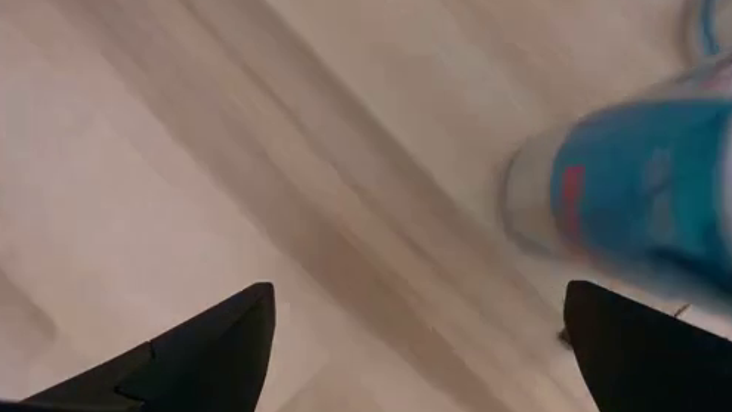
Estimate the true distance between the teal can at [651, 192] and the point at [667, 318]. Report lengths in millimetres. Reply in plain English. Looks like 31 mm.
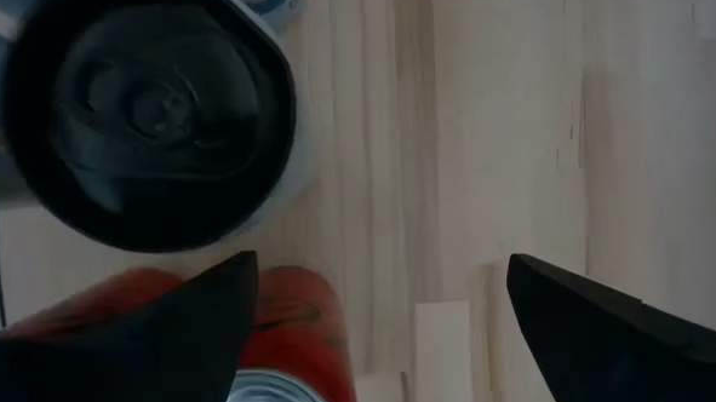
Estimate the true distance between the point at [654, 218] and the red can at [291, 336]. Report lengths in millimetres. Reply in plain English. Looks like 305 mm.
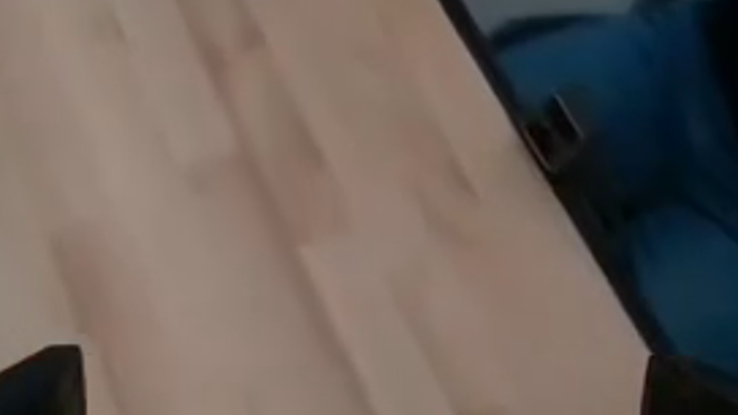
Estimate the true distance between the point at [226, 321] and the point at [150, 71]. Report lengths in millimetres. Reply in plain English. Looks like 183 mm.
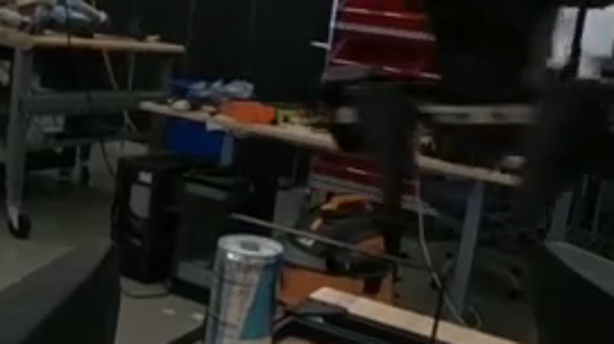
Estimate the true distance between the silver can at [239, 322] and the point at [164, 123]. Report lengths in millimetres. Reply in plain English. Looks like 3057 mm.
